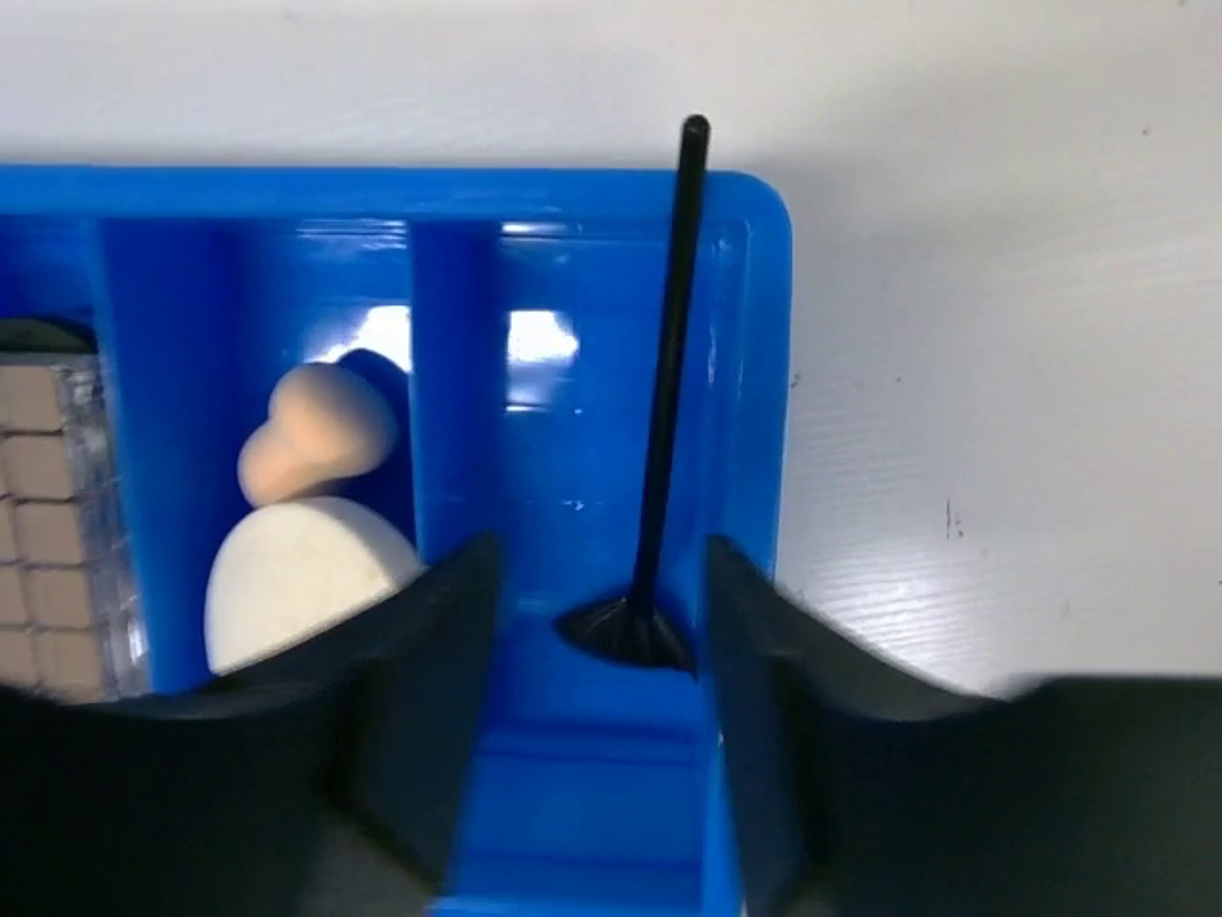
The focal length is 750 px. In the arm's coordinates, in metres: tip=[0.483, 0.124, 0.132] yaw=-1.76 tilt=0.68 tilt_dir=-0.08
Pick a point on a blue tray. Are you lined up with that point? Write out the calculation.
Blue tray: pixel (499, 295)
Where the gripper would land, going straight down: (639, 449)
Error right in the picture ≈ -0.045 m
Error up in the picture ≈ 0.050 m
Picture right, in the arm's axes = (cos(yaw), sin(yaw)) = (cos(-1.76), sin(-1.76)) = (-0.188, -0.982)
Picture up, in the arm's axes = (-sin(yaw), cos(yaw)) = (0.982, -0.188)
Move = error right × picture right + error up × picture up = -0.045 × (-0.188, -0.982) + 0.050 × (0.982, -0.188) = (0.058, 0.035) m
New position = tip + move = (0.483, 0.124) + (0.058, 0.035) = (0.541, 0.159) m
Length of the move = √(0.058² + 0.035²) = 0.068 m
Lined up (within 0.02 m)? 0.068 ≥ 0.02, so no
